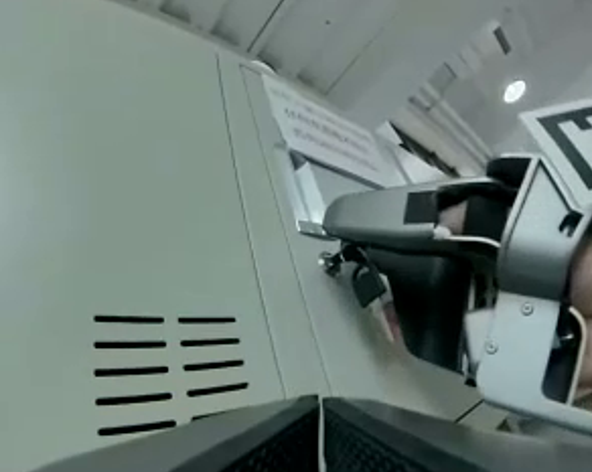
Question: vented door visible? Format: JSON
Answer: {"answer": true}

